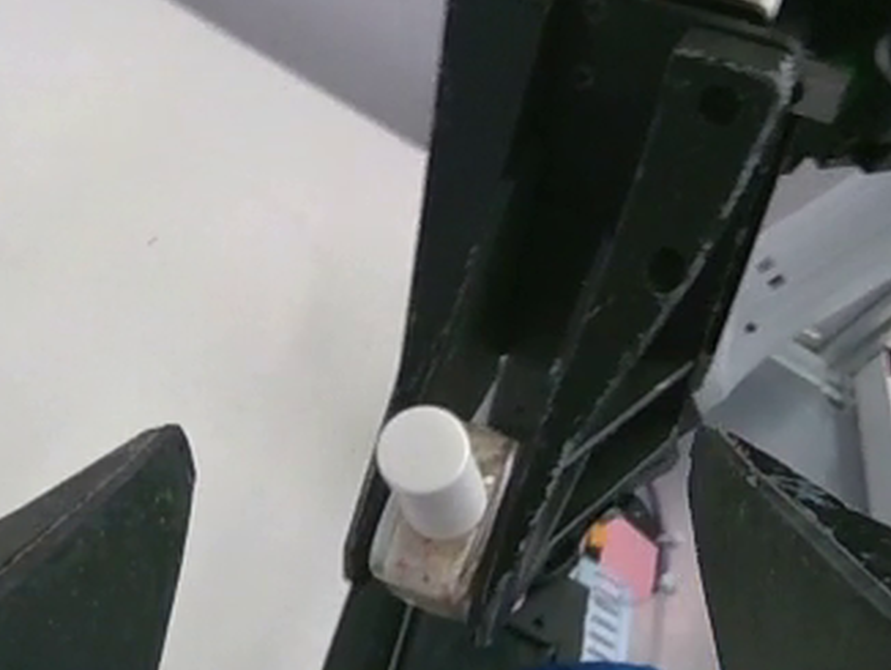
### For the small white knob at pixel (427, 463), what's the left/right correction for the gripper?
0.2 centimeters left.

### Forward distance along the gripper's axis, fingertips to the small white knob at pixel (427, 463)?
Around 1.6 centimeters to go.

